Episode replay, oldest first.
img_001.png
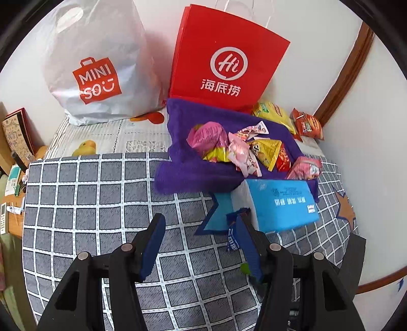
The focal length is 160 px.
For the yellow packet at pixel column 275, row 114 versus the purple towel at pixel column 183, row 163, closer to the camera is the purple towel.
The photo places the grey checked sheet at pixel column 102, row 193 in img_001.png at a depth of 210 mm.
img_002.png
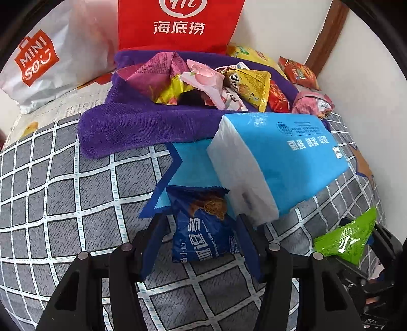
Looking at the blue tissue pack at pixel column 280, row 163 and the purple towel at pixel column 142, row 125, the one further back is the purple towel.
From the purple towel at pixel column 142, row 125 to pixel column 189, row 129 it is 44 mm.
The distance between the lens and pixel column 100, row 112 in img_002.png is 112 mm.
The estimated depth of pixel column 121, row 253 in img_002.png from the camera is 68 mm.
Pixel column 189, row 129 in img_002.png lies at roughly 144 mm from the camera.
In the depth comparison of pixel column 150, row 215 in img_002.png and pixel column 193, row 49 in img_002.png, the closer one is pixel column 150, row 215 in img_002.png.
